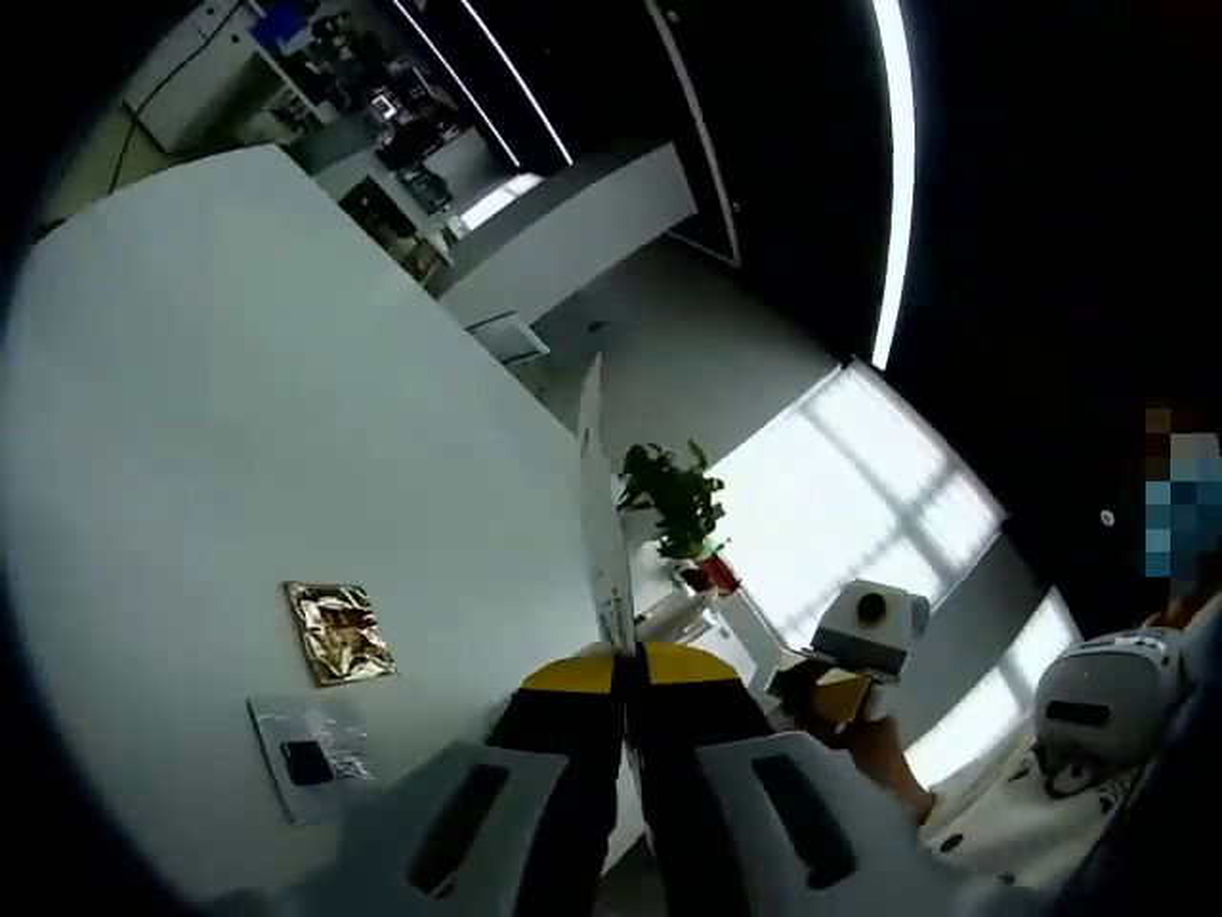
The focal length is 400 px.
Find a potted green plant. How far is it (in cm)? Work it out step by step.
Location: (659, 486)
Opposite edges: (671, 453), (671, 556)
Size in the image = 556 - 453 = 103 px
Real size ≈ 32.1 cm
Depth = focal length × real size / size in the image = 400 × 32.1 / 103 = 124.7 cm
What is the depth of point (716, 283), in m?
3.376
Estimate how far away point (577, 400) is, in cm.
328.9
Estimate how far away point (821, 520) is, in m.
2.424
